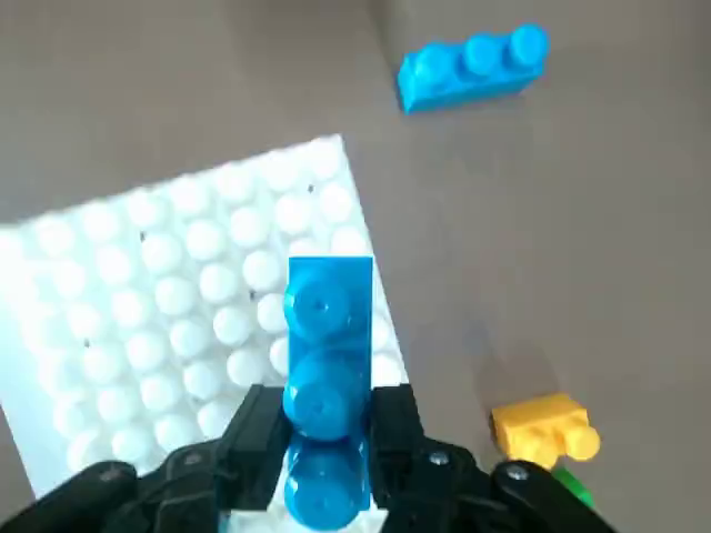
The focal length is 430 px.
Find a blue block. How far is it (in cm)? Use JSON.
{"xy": [328, 355], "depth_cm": 13.2}
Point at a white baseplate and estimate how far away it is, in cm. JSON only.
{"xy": [168, 289], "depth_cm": 29.7}
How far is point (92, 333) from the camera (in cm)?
29.7
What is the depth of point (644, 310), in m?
0.358
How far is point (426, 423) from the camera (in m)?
0.352
